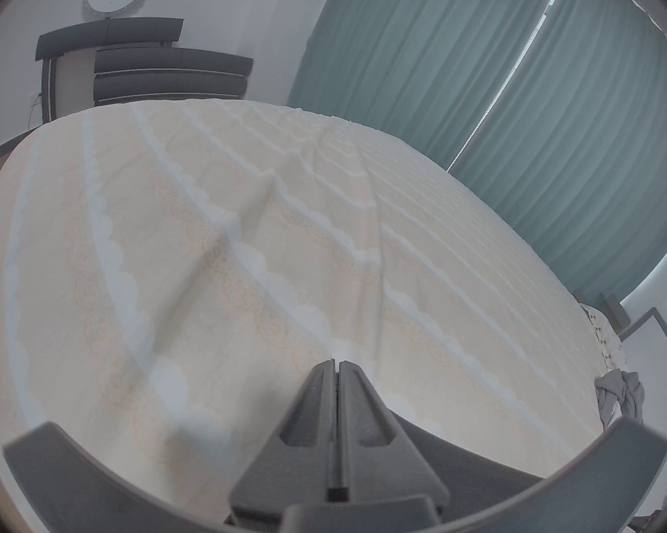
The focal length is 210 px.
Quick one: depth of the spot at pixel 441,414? 4.3 in.
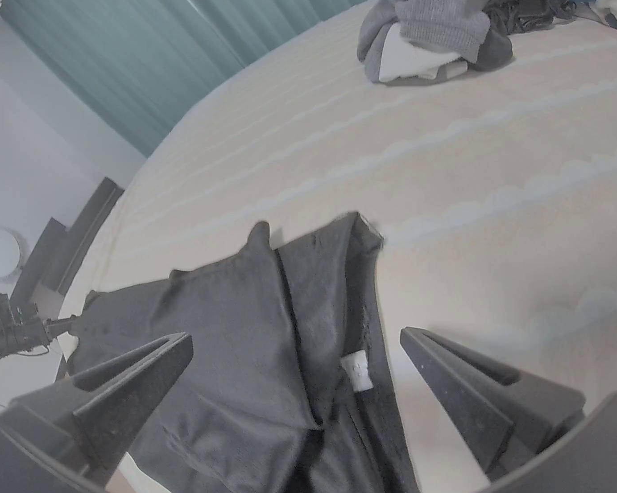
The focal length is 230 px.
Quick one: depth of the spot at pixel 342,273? 5.3 in.
